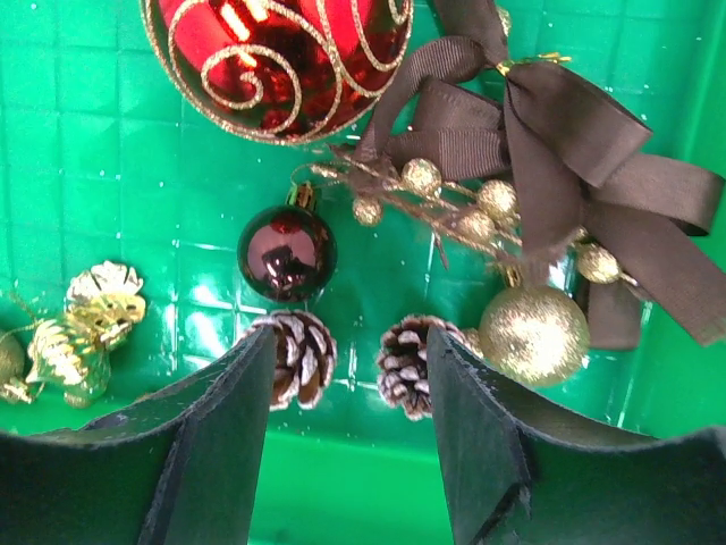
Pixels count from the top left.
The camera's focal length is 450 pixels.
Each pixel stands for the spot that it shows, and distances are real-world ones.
The vector from the point at [411, 525] to the point at [258, 232] has a length of twelve centimetres.
The vector from the point at [651, 340] to the point at [267, 95] has a length of seventeen centimetres.
The vector from the point at [47, 167] to the point at [600, 193] has a length of twenty-two centimetres.
